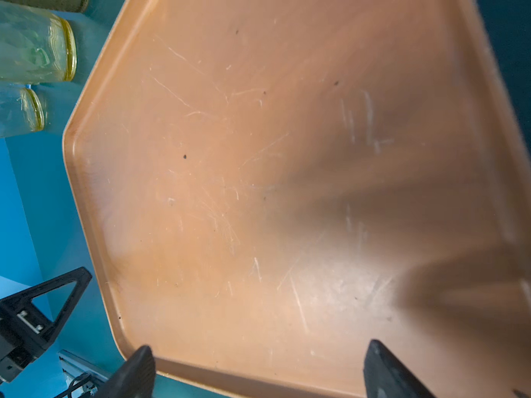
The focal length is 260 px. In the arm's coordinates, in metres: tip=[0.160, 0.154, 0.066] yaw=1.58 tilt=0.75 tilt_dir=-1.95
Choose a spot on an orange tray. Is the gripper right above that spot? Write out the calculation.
Orange tray: at (310, 203)
Where the gripper would land: (318, 296)
Offset right in the picture ~ -0.007 m
Offset up in the picture ~ 0.045 m
Picture right, in the arm's axes = (cos(yaw), sin(yaw)) = (cos(1.58), sin(1.58)) = (-0.009, 1.000)
Picture up, in the arm's axes = (-sin(yaw), cos(yaw)) = (-1.000, -0.009)
Move = offset right * picture right + offset up * picture up = -0.007 * (-0.009, 1.000) + 0.045 * (-1.000, -0.009) = (-0.045, -0.007) m
Goal = tip + move = (0.160, 0.154) + (-0.045, -0.007) = (0.115, 0.147) m
Distance to move = sqrt((-0.045)**2 + (-0.007)**2) = 0.046 m
Lined up (within 0.02 m)? 0.046 >= 0.02, so no
